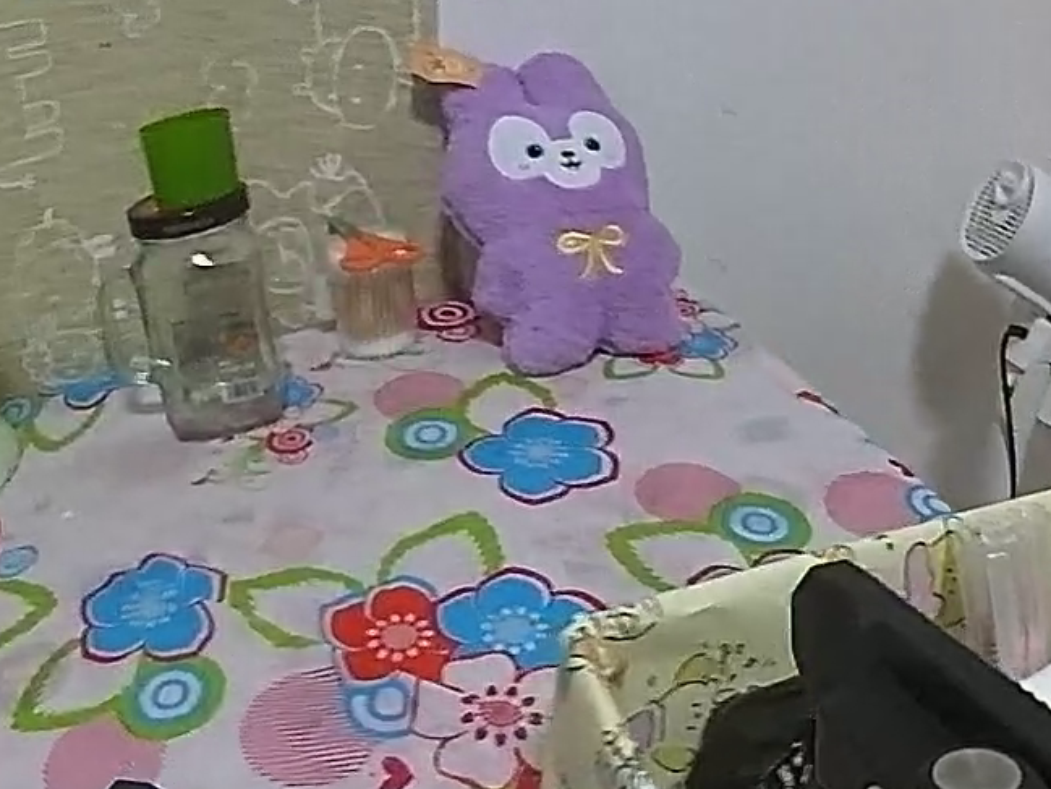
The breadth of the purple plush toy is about 11.7 cm.
